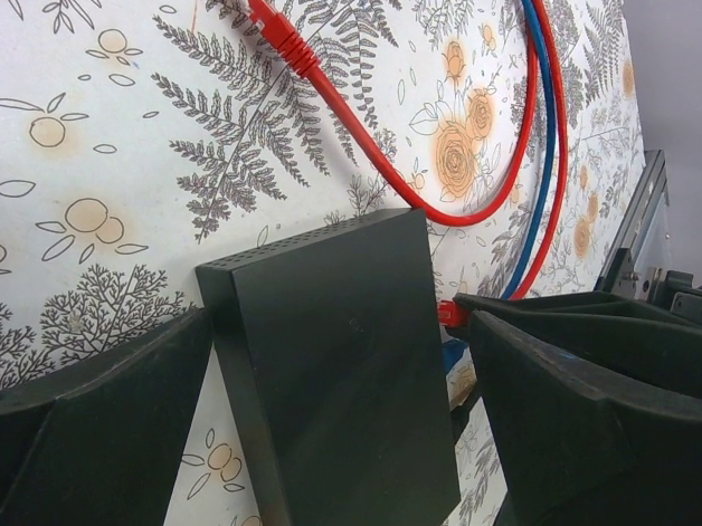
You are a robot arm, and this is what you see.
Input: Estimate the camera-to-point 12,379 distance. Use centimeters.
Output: About 11.5 centimetres.
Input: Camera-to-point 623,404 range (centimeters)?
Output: About 7.0 centimetres.
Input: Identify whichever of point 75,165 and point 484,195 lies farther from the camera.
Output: Point 484,195.
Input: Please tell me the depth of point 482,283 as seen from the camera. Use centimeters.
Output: About 28.6 centimetres.
